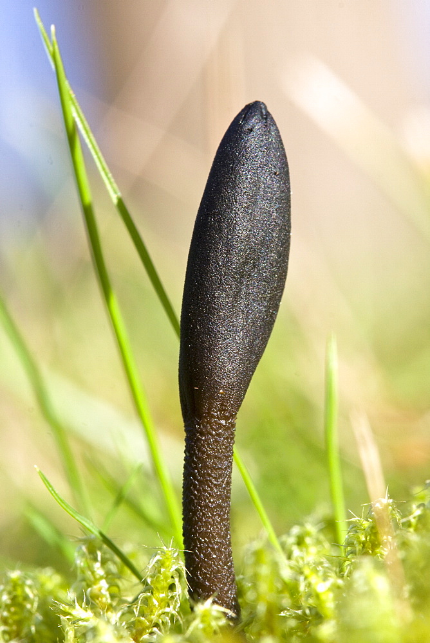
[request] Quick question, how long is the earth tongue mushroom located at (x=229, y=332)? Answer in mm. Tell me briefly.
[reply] 44mm, roughly.
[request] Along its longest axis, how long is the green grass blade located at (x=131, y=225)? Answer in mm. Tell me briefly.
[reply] 60mm end to end.
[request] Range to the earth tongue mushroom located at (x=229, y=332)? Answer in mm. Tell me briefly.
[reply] Estimated at 81mm.
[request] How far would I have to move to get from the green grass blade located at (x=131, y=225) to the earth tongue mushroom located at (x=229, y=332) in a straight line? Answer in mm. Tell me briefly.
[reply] Just about 19mm.
